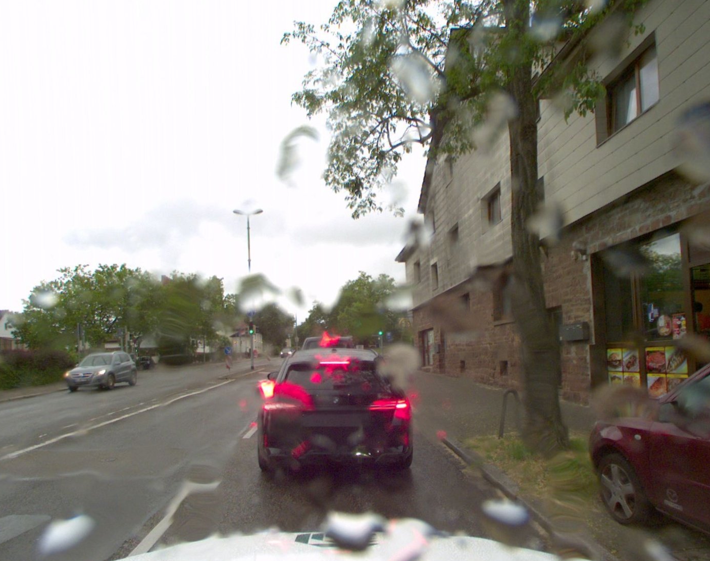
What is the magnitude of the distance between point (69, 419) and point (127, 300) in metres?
48.0

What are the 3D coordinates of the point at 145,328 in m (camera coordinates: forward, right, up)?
(55.99, -24.44, -5.60)

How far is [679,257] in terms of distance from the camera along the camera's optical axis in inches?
316

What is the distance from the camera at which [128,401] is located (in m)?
14.1

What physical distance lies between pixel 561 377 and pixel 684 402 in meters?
8.04

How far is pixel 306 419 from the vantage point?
5.26 metres

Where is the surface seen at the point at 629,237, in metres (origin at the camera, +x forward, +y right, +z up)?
(8.96, 4.70, 0.67)

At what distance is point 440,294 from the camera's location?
21455 millimetres

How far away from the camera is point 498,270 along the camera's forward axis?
1496 centimetres

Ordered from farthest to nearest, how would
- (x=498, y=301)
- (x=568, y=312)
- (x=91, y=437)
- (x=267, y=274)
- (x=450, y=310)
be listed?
(x=267, y=274) → (x=450, y=310) → (x=498, y=301) → (x=568, y=312) → (x=91, y=437)

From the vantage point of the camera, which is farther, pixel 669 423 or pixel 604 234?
pixel 604 234

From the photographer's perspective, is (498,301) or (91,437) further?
(498,301)

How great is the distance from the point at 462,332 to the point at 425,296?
5.02 m

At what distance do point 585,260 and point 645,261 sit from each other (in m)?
1.29

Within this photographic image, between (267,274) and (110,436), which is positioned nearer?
(110,436)

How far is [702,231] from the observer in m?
7.61

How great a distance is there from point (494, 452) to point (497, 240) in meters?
9.03

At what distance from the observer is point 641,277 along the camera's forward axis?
9.04 metres

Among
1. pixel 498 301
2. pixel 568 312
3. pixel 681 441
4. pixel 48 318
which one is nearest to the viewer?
pixel 681 441

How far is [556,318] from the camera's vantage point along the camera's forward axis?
41.5ft

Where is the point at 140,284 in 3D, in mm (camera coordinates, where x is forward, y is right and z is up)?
(55141, -24476, -618)

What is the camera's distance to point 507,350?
1401 centimetres

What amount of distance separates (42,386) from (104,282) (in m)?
34.5
